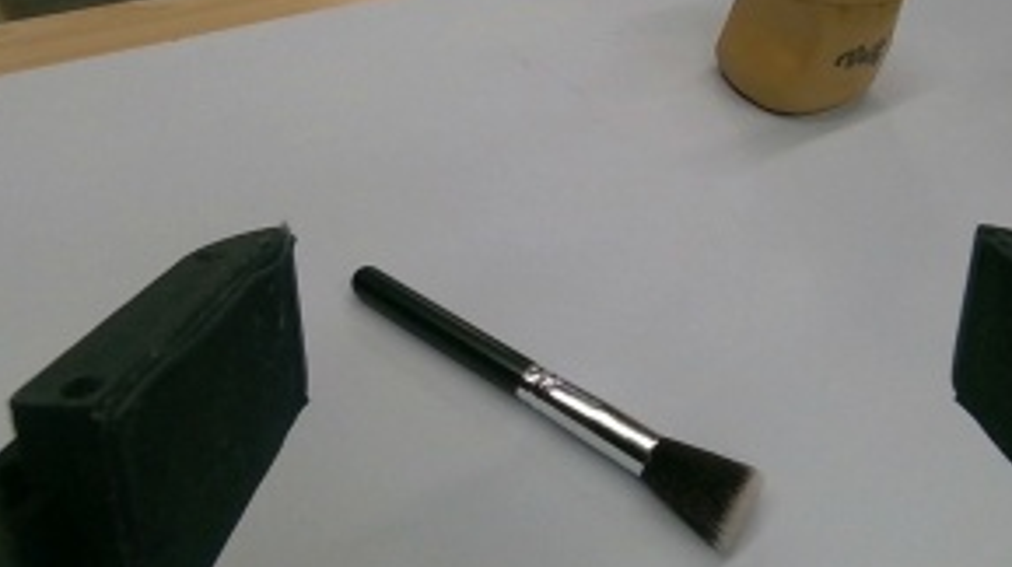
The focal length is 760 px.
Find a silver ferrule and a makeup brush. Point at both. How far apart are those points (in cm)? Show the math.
Silver ferrule: pixel (569, 404), depth: about 23.1 cm
Makeup brush: pixel (705, 488), depth: about 21.0 cm
Difference in the image plane: about 4.2 cm
Depth difference = 23.1 - 21.0 = 2.1 cm
Total distance = sqrt(difference in the image plane^2 + depth difference^2) = sqrt(4.2^2 + 2.1^2) = 4.7 cm
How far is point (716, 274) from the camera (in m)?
0.290
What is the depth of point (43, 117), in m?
0.331
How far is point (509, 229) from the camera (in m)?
0.301
